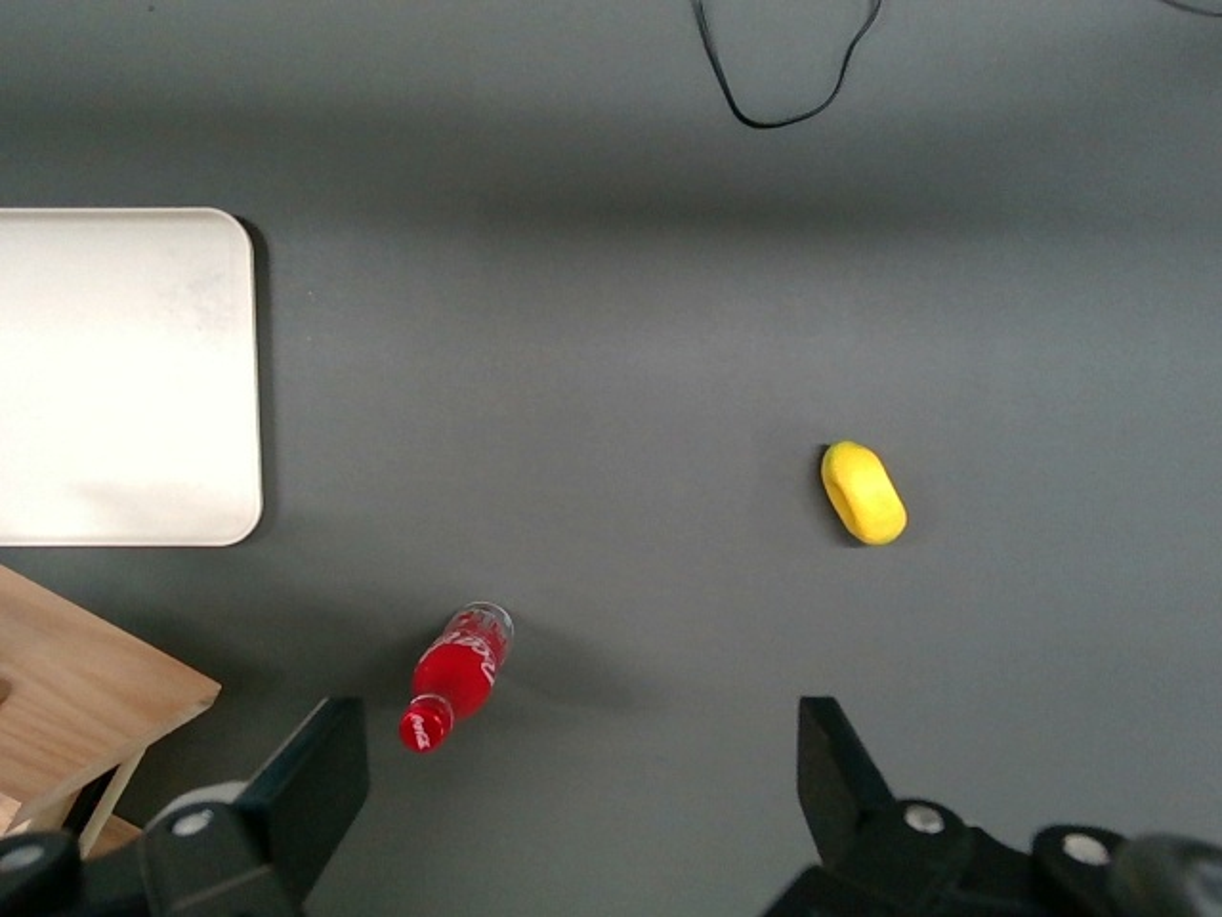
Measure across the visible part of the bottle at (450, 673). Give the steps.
Physical size ≈ 5.1 cm
Edges: (424, 654), (485, 700)
Size in the image = sqrt((485 - 424)^2 + (700 - 654)^2) = 76 px
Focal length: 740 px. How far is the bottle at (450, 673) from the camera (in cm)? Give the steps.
Depth = focal length * physical size / size in the image = 740 * 5.1 / 76 = 49.7 cm
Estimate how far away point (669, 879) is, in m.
0.630
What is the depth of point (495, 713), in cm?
61.7
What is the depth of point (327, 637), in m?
0.611
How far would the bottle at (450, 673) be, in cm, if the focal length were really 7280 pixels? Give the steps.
Depth = focal length * physical size / size in the image = 7280 * 5.1 / 76 = 488.5 cm
